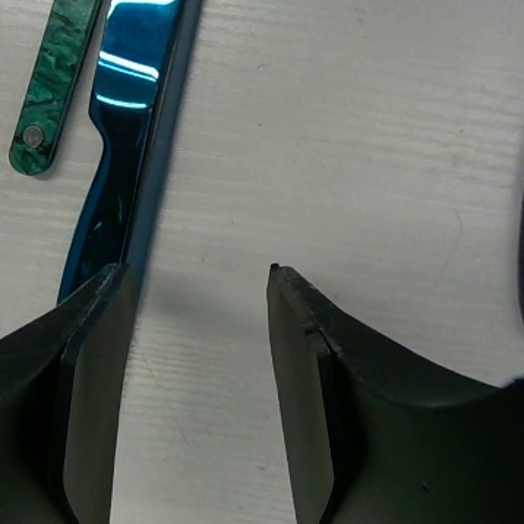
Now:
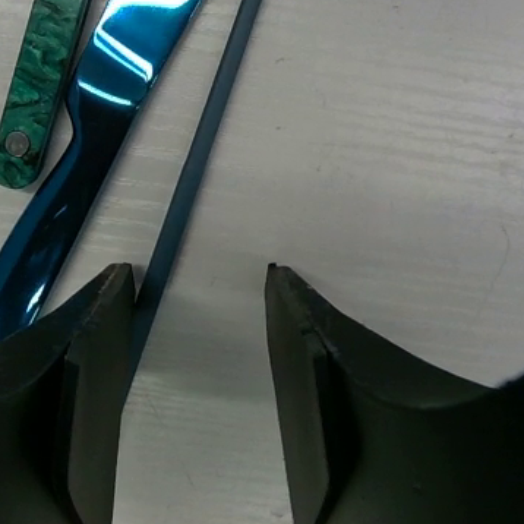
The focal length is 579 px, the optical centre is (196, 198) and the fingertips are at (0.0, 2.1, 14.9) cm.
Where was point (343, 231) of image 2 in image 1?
[317, 215]
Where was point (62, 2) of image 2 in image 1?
[73, 16]
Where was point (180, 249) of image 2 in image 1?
[176, 230]
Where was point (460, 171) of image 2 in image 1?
[417, 162]
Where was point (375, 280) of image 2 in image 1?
[345, 257]
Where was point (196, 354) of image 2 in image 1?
[189, 323]
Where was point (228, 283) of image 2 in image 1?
[218, 259]
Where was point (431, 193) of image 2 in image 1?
[392, 181]
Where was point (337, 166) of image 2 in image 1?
[311, 157]
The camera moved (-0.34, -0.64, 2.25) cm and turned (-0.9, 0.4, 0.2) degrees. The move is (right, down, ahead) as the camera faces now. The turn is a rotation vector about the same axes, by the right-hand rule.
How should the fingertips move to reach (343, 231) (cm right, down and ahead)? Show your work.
Same point in image 1: (317, 215)
Lens distortion: small
Corrected for the turn = (317, 215) rotated by (0.9, -0.4, -0.2) degrees = (313, 205)
Shift in x = 313 - 343 = -30 px
Pixels from centre = 313 - 196 = 117 px
Depth = (focal length * move right - pixels from centre * move ahead) / shift = (579 * (-0.34) - 117 * 2.25) / (-30) = (-196.86 - 263.25) / (-30) = -460.11 / (-30) = 15.3 cm
Right of the camera = (x - centre x) * depth / focal length = (343 - 196) * 15.3 / 579 = 3.9 cm
Down from the camera = (y - centre y) * depth / focal length = (231 - 198) * 15.3 / 579 = 0.9 cm
From the fingertips = (right, down, depth) - fingertips = (3.9, 0.9, 15.3) - (0.0, 2.1, 14.9) = (3.9, -1.2, 0.4) cm
Is that point where the fingertips would close? maybe
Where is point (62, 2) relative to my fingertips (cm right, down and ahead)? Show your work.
Same point in image 1: (73, 16)
Lens distortion: small
Corrected for the turn = (73, 16) rotated by (0.9, -0.4, -0.2) degrees = (67, 6)
Shift in x = 67 - 62 = 5 px, too small to triangulate
Estimated depth ~ 13.7 cm
Right of the camera = (x - centre x) * depth / focal length = (62 - 196) * 13.7 / 579 = -3.2 cm
Down from the camera = (y - centre y) * depth / focal length = (2 - 198) * 13.7 / 579 = -4.6 cm
From the fingertips = (right, down, depth) - fingertips = (-3.2, -4.6, 13.7) - (0.0, 2.1, 14.9) = (-3.2, -6.7, -1.2) cm
Is that point where the fingertips would close? no
